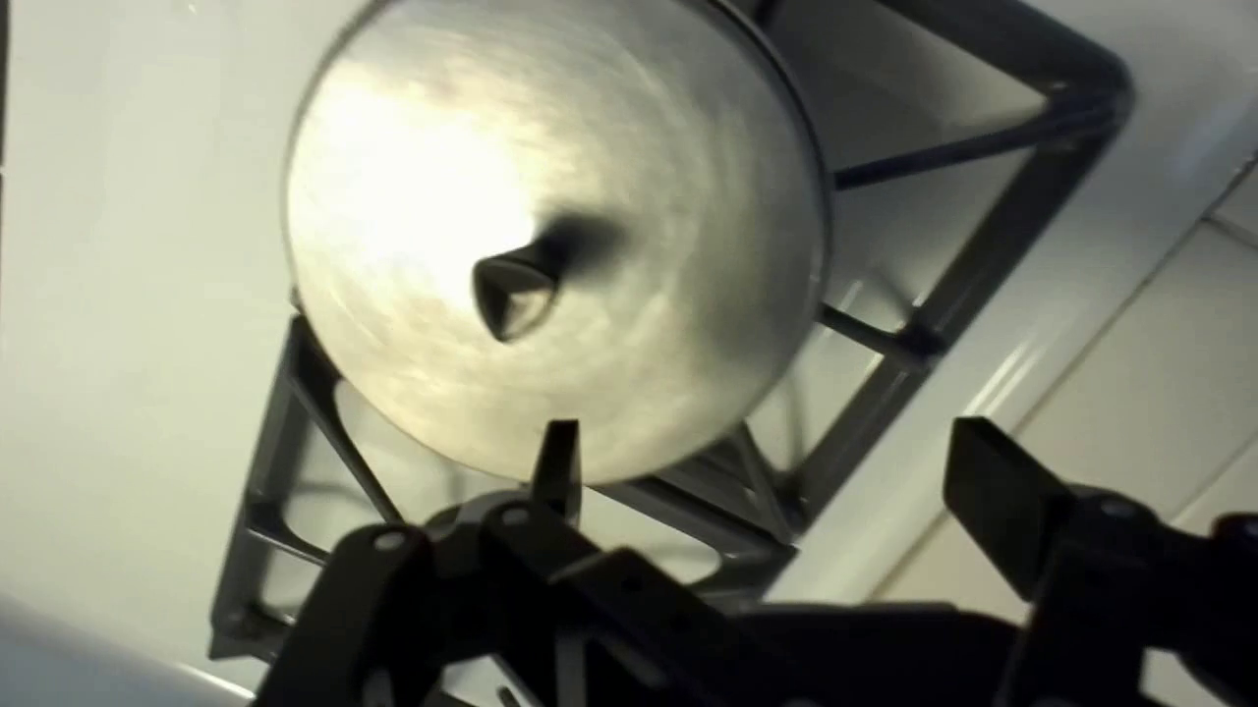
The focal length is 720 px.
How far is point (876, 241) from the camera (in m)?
0.30
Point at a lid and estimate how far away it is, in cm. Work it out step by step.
Pixel: (561, 194)
Endpoints: (289, 242), (828, 242)
Size in pixels = 828 - 289 = 539 px
Real size: about 15.4 cm
Distance from the camera = focal length * real size / size in pixels = 720 * 15.4 / 539 = 20.6 cm
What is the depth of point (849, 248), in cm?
30.2
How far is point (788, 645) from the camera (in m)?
0.09
